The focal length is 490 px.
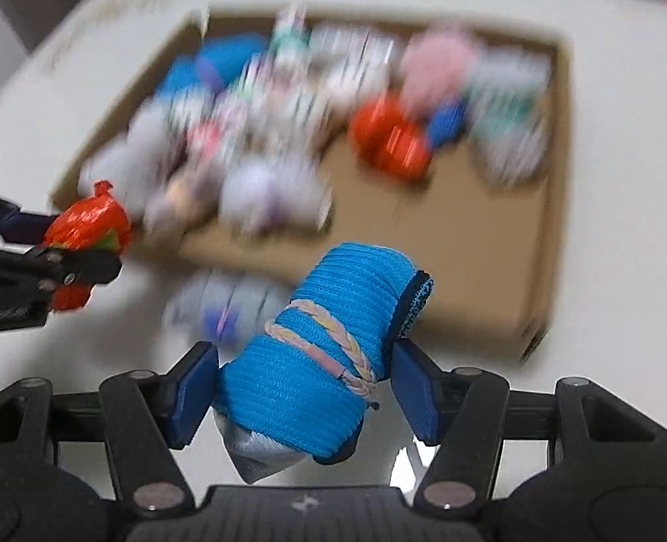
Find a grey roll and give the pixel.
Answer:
(215, 301)

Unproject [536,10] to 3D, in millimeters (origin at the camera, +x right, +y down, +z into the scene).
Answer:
(180, -227, 361)

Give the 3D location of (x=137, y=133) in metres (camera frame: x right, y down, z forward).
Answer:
(-0.126, -0.088, 0.289)

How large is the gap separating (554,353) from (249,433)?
0.533ft

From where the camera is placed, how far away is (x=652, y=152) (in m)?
0.271

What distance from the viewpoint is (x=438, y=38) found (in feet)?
0.905

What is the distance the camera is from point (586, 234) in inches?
9.90

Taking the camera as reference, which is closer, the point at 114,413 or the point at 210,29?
the point at 114,413

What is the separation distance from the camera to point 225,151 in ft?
0.938

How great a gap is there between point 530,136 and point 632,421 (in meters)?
0.206

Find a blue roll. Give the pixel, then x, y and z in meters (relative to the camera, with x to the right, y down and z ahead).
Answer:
[321, 357], at (-0.003, 0.023, 0.128)

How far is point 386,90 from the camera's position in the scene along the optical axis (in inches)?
11.86

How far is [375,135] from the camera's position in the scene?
0.276 metres

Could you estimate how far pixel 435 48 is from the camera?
0.896 feet

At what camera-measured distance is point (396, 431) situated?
0.217m

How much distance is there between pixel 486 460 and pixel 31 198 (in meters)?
0.409

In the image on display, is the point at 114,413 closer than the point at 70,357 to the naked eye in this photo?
Yes

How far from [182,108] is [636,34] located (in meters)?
0.378
